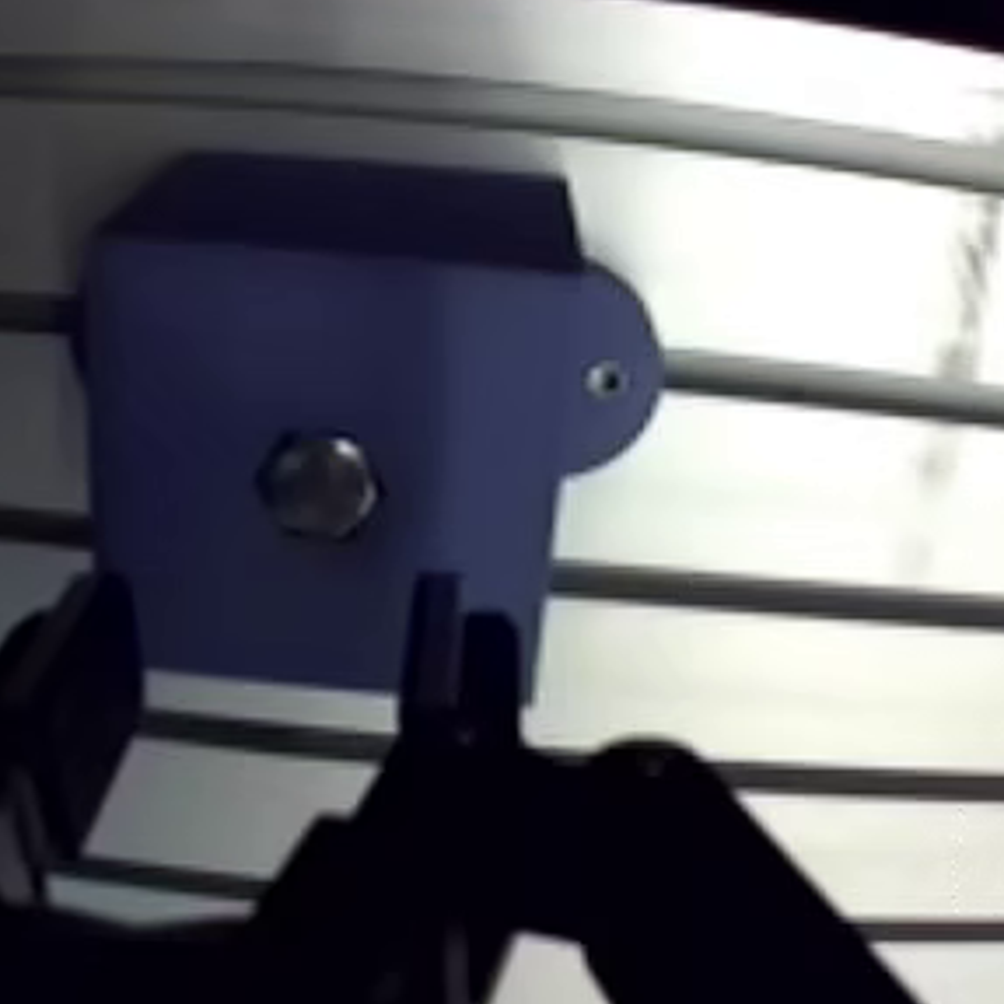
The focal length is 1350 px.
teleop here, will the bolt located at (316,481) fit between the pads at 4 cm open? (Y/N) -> Y
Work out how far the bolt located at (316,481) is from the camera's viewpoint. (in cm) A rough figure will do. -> It's about 20 cm away.
